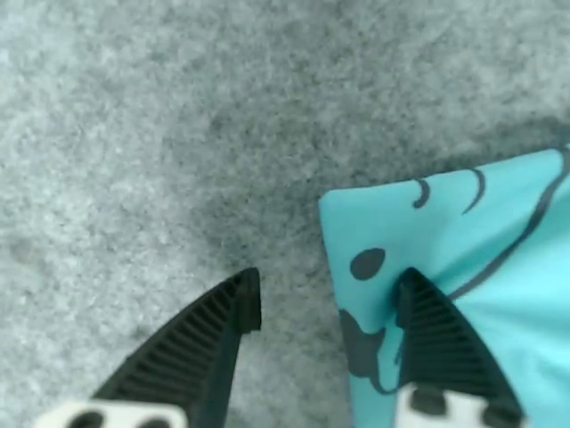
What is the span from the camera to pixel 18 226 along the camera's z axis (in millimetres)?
122

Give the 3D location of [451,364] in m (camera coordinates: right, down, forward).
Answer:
(0.035, 0.031, 0.085)

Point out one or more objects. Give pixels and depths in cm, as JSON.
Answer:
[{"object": "grey table", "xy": [134, 134], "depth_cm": 11.6}]

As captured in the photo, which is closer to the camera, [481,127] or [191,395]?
[191,395]

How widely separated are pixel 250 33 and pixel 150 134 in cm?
4.0

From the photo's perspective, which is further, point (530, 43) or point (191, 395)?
point (530, 43)

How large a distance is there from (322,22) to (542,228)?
0.084m

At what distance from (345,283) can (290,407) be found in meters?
0.052

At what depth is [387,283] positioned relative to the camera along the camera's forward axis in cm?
11.8

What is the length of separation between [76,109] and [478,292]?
0.128 m

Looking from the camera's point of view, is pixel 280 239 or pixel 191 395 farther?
pixel 280 239

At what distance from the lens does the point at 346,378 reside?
135 mm

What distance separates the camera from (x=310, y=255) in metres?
0.125

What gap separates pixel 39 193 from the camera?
0.120 m

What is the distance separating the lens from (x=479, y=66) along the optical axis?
4.44 inches

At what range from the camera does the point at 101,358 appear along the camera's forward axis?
133mm

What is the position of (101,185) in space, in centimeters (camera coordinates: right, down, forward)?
(-5.4, -0.9, 12.0)

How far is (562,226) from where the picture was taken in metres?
0.113
